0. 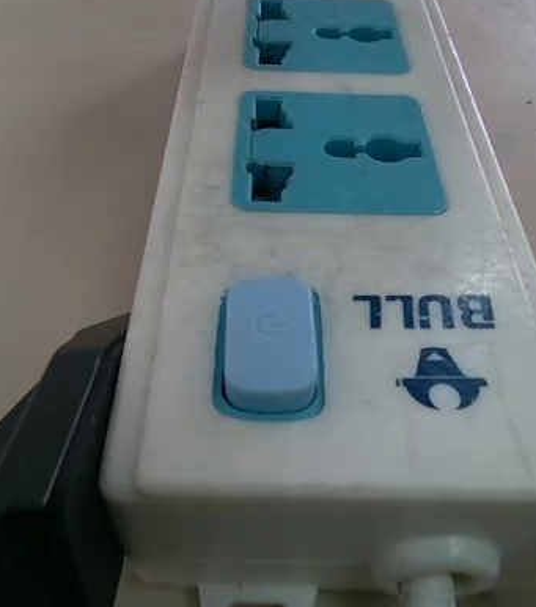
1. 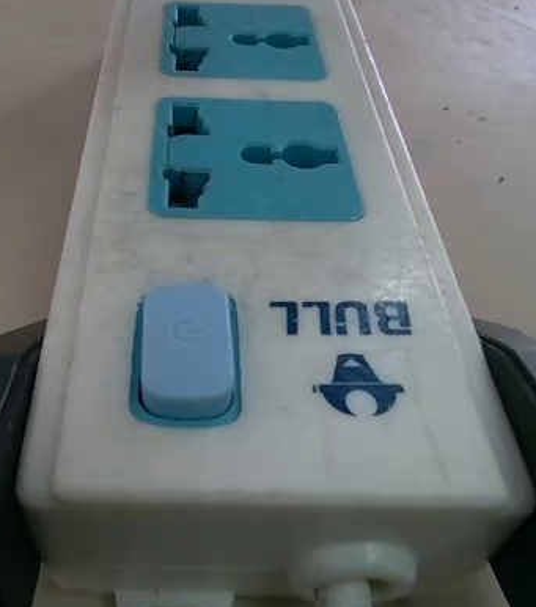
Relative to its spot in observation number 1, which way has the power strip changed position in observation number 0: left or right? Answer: right
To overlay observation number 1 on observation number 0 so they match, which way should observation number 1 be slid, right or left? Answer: right
